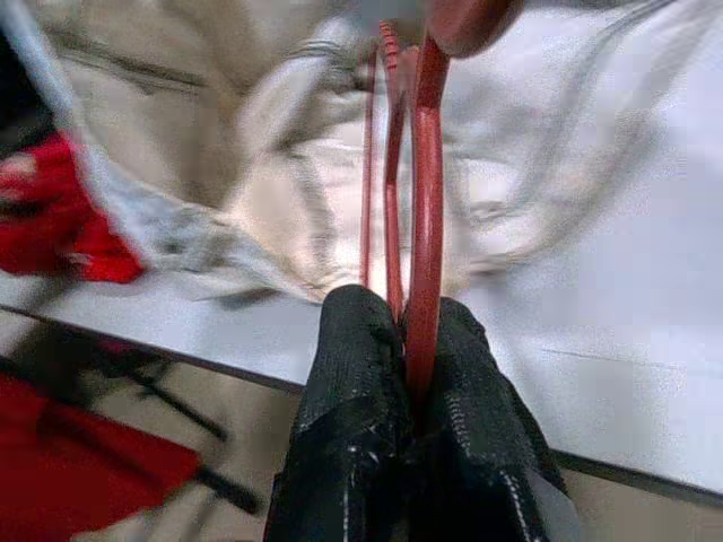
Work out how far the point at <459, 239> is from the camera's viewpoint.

24.5cm

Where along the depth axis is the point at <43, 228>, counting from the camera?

40.2cm

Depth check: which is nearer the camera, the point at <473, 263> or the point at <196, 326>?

the point at <473, 263>

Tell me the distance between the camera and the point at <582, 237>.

21.5cm

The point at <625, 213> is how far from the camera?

21.4cm

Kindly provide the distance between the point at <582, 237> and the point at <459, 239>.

6.0cm

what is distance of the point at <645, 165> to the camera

22.6cm

